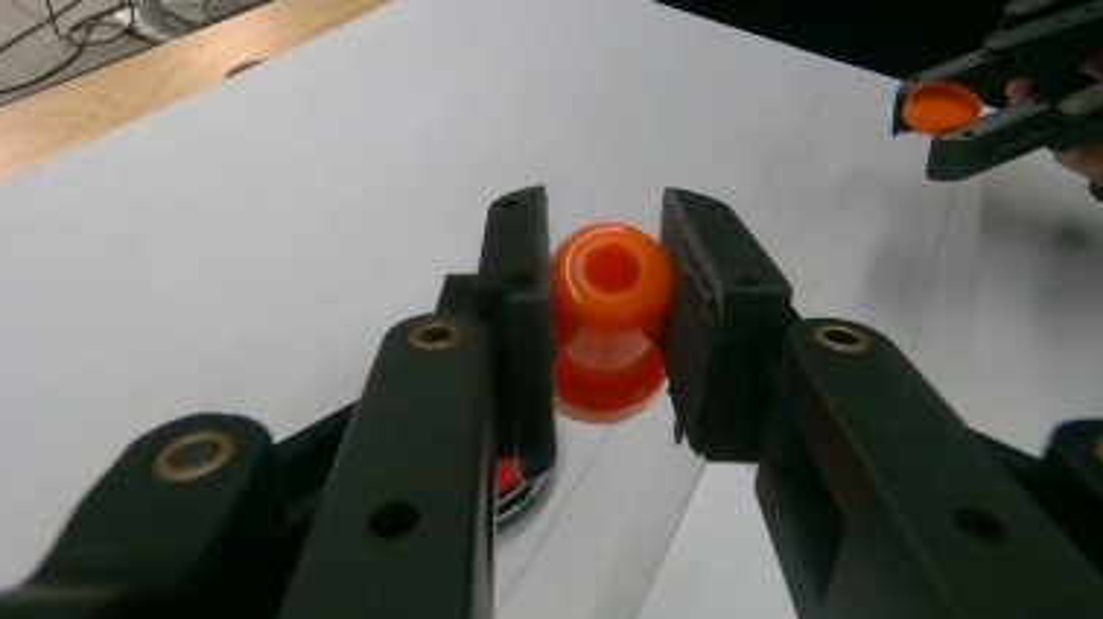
### What's the distance from my viewpoint to the orange cap in cm? Use a full sentence.
In this image, the depth of the orange cap is roughly 25.1 cm.

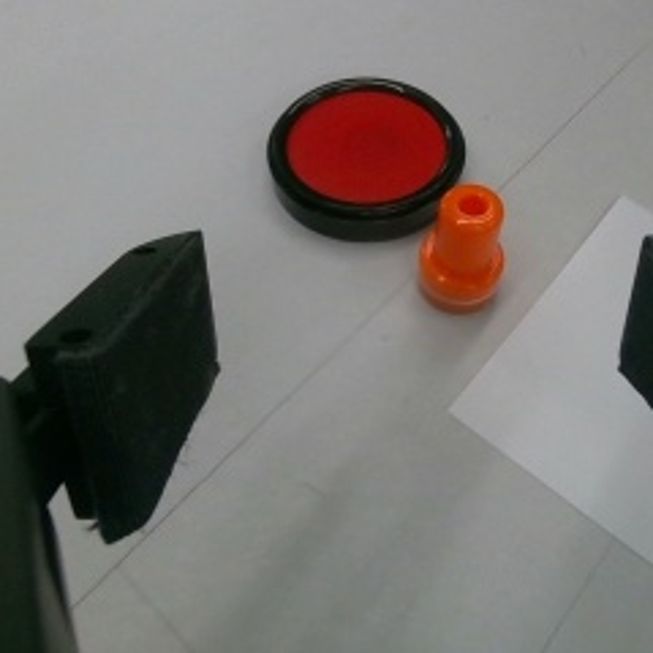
### What's the distance from my viewpoint to the orange stamp in cm? Use a full sentence.
In this image, the depth of the orange stamp is roughly 16.4 cm.

